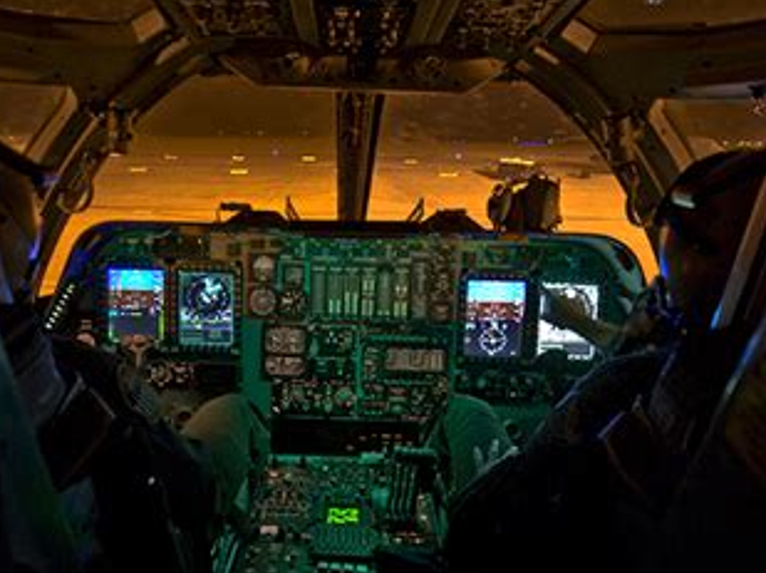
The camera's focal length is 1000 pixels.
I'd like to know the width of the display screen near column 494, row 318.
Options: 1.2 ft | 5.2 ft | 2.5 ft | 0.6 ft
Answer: 0.6 ft
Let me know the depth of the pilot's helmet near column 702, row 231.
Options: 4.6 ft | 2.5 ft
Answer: 4.6 ft
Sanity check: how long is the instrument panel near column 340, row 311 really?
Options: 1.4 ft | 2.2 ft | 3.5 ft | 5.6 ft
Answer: 5.6 ft
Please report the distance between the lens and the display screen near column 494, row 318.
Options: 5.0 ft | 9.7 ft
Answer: 9.7 ft
